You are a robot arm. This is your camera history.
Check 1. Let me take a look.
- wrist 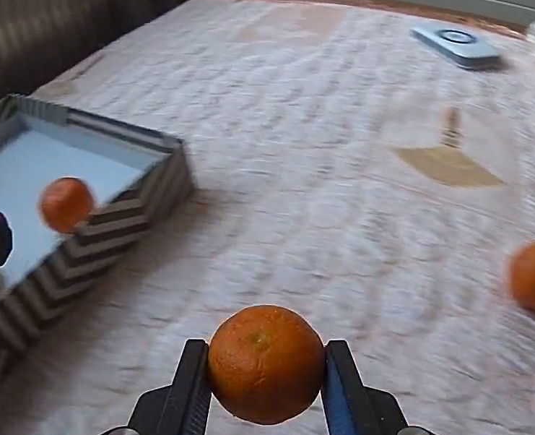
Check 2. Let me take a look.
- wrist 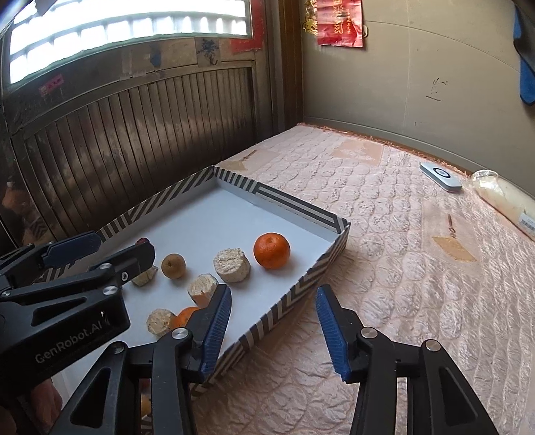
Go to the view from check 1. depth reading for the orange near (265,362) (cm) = 10.3
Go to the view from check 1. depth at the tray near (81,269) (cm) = 20.8
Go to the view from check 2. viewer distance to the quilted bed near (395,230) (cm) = 24.8
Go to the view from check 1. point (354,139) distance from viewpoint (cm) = 30.5
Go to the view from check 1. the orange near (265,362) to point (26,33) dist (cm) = 61.2
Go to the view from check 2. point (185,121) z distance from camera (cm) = 45.6
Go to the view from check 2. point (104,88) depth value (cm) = 26.2
